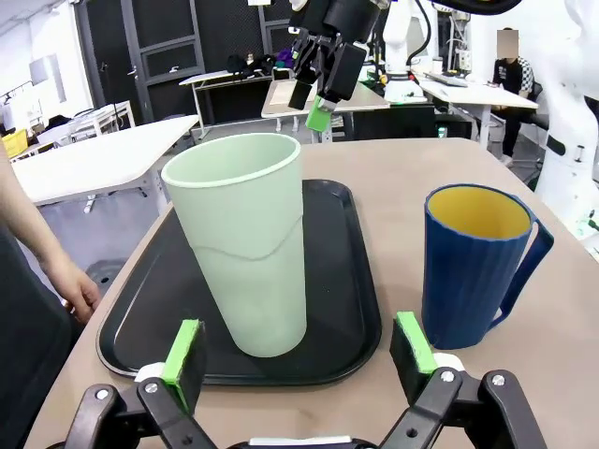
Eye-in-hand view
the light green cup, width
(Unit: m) 0.071
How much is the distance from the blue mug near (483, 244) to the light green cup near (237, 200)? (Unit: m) 0.141
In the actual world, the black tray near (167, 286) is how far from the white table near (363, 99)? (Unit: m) 1.588
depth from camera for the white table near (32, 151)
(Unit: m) 2.185
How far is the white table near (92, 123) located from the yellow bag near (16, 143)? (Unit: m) 0.927
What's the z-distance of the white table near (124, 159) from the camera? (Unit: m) 0.820
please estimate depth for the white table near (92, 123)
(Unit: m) 2.935
